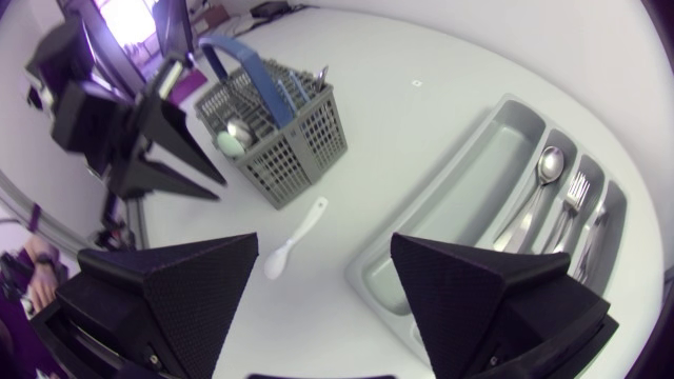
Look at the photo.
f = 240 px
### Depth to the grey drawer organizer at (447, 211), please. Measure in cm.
About 27.0 cm from the camera.

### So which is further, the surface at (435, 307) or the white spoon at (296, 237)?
It would be the white spoon at (296, 237).

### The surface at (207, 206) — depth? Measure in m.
0.382 m, roughly.

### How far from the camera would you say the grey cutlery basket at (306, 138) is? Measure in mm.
Somewhere near 286 mm.

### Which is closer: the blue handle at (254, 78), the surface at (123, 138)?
The nearer one is the surface at (123, 138).

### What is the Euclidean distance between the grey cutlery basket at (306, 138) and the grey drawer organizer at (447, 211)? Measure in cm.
Around 19.5 cm.

